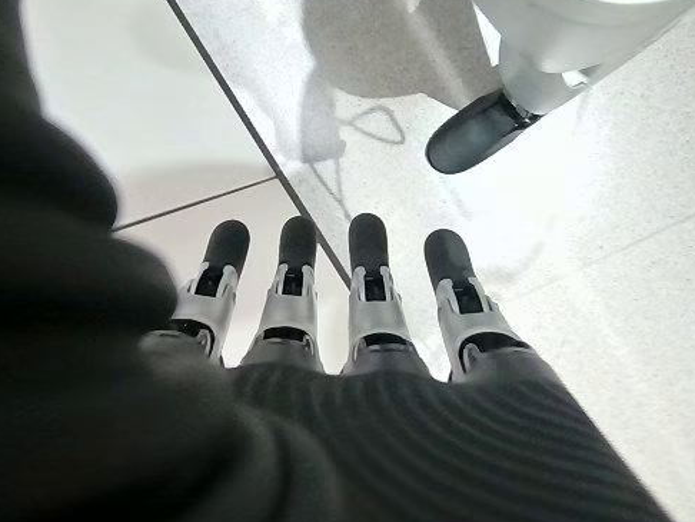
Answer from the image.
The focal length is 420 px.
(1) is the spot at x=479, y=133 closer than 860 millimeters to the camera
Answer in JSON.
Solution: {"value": true}
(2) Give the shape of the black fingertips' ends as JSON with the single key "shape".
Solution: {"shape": "rounded"}
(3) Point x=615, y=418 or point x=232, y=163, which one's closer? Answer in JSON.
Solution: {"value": "point x=232, y=163"}
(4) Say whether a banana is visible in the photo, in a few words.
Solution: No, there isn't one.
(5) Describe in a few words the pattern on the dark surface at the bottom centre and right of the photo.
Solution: Curved, ridged lines
